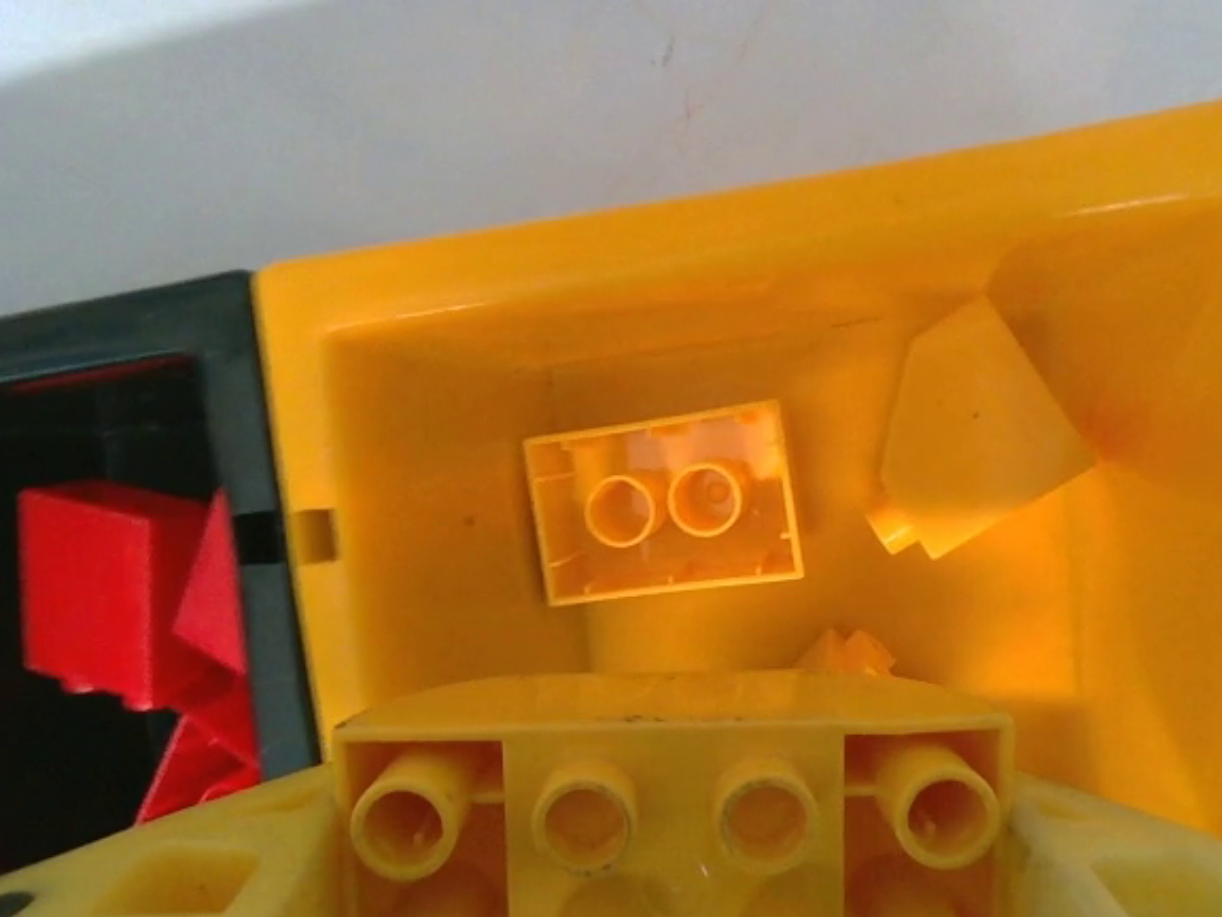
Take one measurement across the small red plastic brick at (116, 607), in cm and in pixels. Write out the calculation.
True size ~ 4.3 cm
Edges: (112, 485), (119, 695)
Apparent size = sqrt((119 - 112)**2 + (695 - 485)**2) = 210 px
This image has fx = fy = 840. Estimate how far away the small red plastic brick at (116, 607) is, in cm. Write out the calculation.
Distance = focal length * true size / apparent size = 840 * 4.3 / 210 = 17.2 cm
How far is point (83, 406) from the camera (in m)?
0.200
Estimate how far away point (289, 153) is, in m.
0.190
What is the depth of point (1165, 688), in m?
0.114
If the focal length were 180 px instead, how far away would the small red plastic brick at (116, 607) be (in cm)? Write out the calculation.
Distance = focal length * true size / apparent size = 180 * 4.3 / 210 = 3.7 cm
